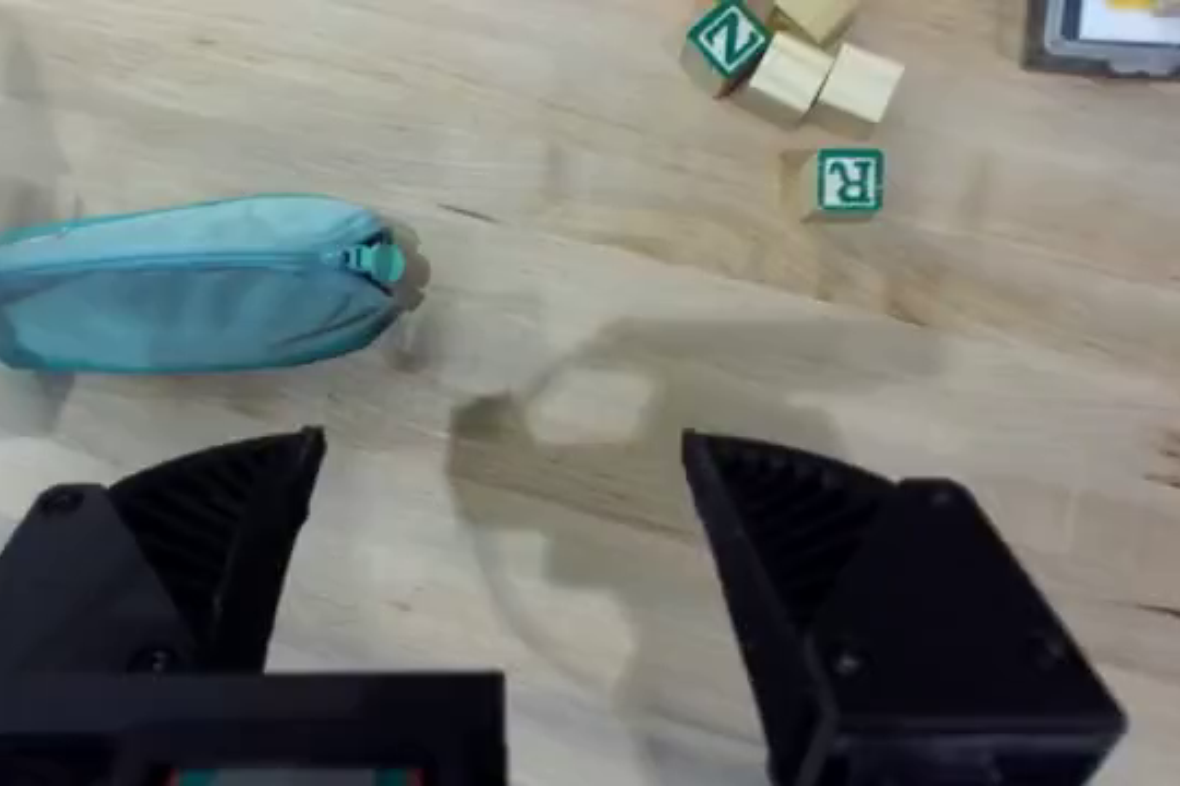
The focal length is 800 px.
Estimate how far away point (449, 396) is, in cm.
42.2
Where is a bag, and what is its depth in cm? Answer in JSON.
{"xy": [169, 287], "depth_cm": 35.9}
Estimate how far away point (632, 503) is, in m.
0.411
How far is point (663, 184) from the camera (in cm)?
41.0
